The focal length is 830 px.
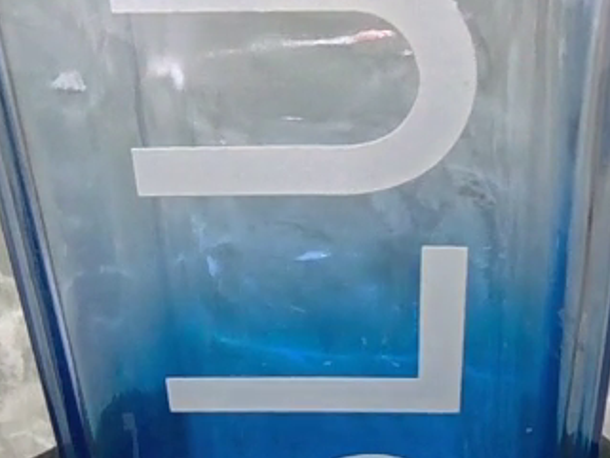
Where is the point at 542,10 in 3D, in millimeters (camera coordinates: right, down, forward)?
(21, -19, 71)

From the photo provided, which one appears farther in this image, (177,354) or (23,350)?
(23,350)

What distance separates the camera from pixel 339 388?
0.270 ft

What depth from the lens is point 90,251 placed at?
0.081 m

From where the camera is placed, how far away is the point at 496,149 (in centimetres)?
7.5

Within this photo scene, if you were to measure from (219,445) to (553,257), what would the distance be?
0.128 ft

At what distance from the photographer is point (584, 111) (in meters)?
0.074

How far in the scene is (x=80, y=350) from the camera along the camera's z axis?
0.275 feet

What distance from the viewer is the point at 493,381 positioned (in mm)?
82

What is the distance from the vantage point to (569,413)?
84mm

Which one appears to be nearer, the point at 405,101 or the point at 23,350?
the point at 405,101

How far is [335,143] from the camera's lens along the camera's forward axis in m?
0.076

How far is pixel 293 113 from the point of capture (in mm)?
76

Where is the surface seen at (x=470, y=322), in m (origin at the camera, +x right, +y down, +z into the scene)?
(0.016, 0.009, 0.080)

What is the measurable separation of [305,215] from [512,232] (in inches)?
0.77

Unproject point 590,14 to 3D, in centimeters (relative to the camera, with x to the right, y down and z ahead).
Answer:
(2.5, -1.9, 7.1)
